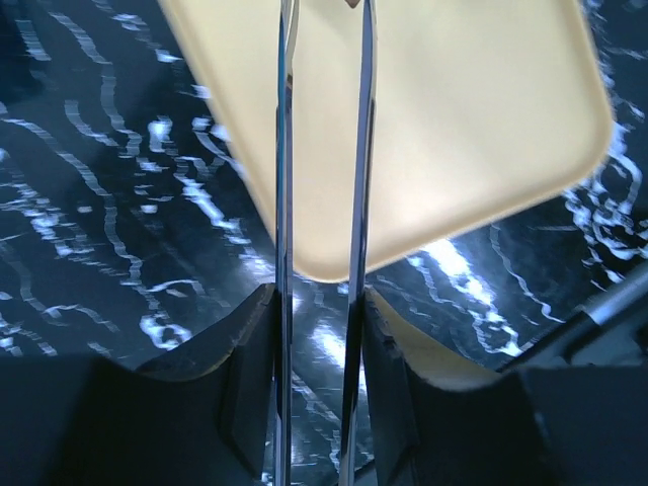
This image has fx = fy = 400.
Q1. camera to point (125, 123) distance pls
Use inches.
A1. It's roughly 10.6 in from the lens.

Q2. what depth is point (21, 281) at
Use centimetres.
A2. 30.1 cm.

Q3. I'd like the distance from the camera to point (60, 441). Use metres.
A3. Maybe 0.032 m.

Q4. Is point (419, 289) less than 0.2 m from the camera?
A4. No

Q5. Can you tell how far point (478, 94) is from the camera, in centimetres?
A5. Point (478, 94) sits about 24.6 cm away.

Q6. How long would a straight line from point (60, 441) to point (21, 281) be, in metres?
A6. Approximately 0.343 m.

